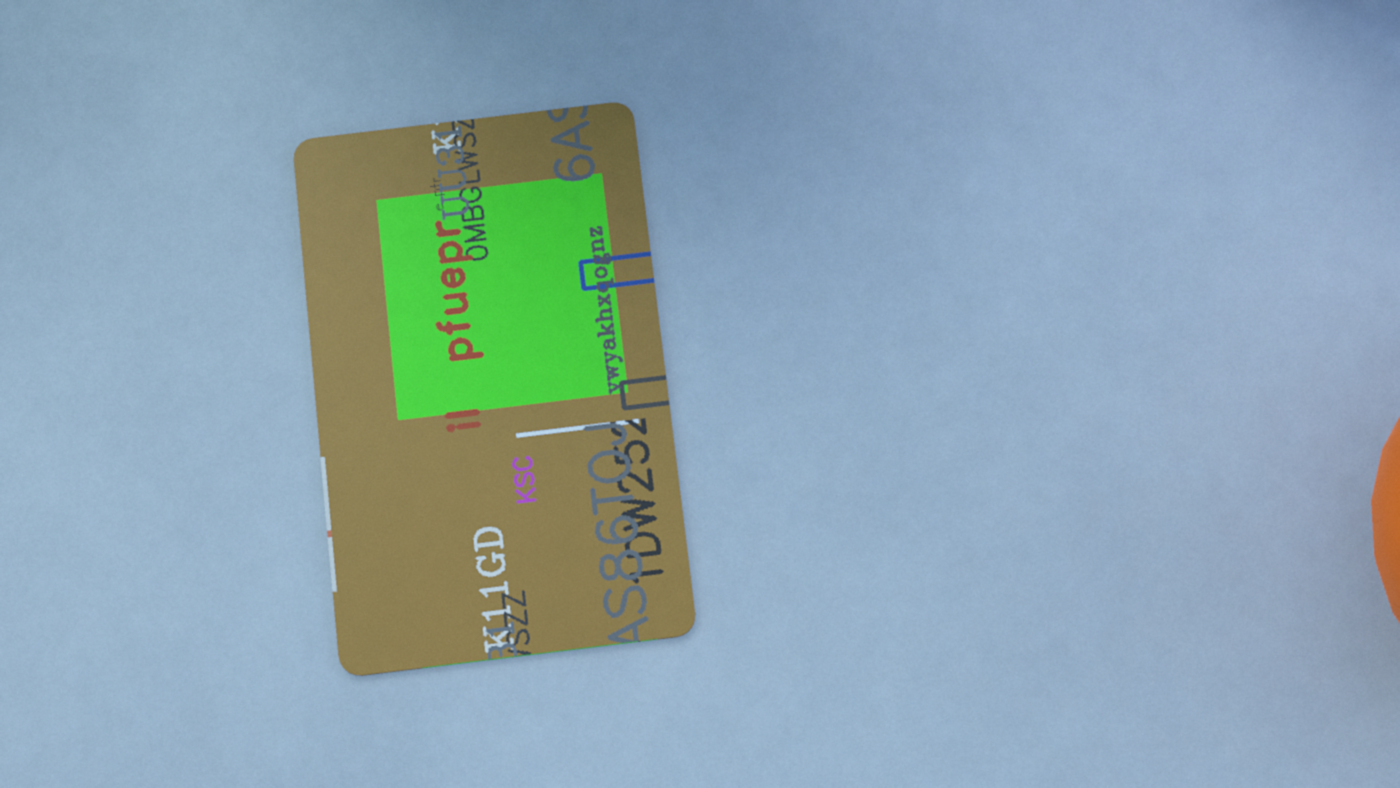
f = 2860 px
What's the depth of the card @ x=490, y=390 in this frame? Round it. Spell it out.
forty-four centimetres

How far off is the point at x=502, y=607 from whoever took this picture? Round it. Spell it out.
forty-three centimetres

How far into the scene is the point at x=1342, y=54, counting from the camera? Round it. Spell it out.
forty-five centimetres

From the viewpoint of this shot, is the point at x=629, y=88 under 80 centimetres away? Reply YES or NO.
YES

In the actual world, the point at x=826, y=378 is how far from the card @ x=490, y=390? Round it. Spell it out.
five centimetres

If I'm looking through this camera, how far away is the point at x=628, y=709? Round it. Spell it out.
forty-three centimetres

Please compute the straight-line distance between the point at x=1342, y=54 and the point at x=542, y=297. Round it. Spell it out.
thirteen centimetres

